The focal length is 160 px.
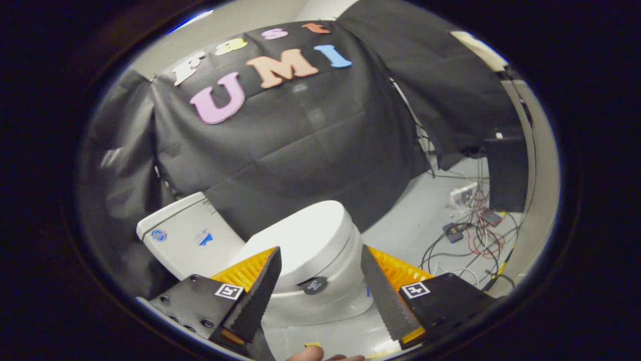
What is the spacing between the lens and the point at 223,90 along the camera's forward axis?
61.0 cm

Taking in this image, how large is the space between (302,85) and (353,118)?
1.155 ft

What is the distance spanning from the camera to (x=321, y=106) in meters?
0.756

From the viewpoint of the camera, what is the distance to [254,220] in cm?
77.1

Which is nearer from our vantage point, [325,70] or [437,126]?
[325,70]

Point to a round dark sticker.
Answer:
[314,285]

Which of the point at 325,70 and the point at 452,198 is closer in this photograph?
the point at 452,198

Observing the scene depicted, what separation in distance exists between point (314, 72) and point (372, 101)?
1.275ft

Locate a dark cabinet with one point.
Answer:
[506,170]

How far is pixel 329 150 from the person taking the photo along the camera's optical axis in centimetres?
80.4

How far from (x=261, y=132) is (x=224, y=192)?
0.390 m

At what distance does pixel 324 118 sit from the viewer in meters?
0.772

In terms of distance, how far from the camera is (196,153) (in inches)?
25.39

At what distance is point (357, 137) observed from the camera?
0.832 m

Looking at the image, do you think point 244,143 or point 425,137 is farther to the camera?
point 425,137

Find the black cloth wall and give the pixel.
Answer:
[300,150]

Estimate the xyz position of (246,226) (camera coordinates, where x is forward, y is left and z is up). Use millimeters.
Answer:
(764, 406, -234)

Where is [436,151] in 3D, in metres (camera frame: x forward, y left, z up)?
(1.021, -0.860, 0.311)

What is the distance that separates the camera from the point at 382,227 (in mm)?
862

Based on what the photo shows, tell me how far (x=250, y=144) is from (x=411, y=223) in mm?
931
